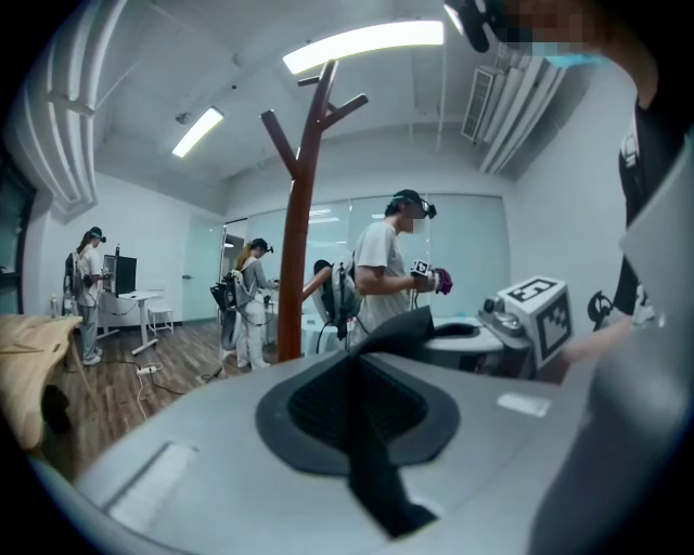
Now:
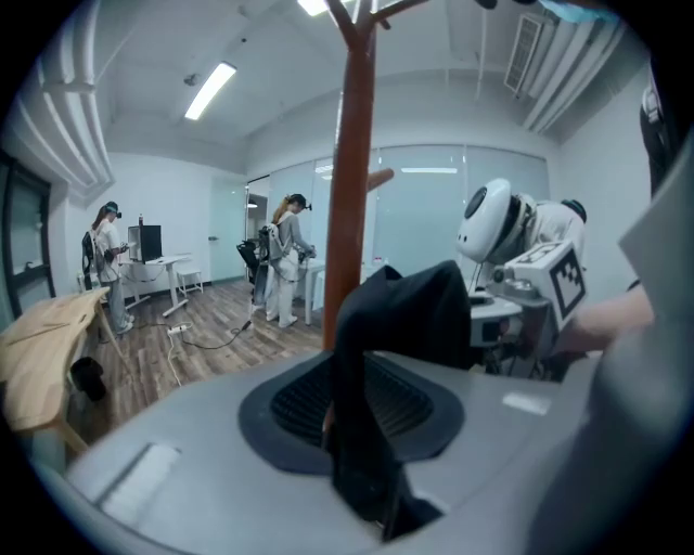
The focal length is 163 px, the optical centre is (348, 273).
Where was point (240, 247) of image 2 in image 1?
[213, 289]
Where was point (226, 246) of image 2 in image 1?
[198, 286]
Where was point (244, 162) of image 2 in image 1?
[224, 203]
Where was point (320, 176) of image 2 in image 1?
hidden
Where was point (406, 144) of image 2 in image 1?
[373, 195]
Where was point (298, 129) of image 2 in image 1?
[277, 177]
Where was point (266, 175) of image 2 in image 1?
[244, 217]
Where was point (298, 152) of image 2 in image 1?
[276, 198]
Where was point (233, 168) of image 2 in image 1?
[213, 208]
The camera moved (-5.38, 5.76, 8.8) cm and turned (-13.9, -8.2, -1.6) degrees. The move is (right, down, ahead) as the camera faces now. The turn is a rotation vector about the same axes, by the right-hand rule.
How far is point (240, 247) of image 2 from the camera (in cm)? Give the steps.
Match in image 1: (213, 289)
Lens distortion: too large to triangulate
Estimated depth ≈ 236.5 cm
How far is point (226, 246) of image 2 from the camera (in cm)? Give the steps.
Match in image 1: (198, 286)
Lens distortion: too large to triangulate
Estimated depth ≈ 318.1 cm
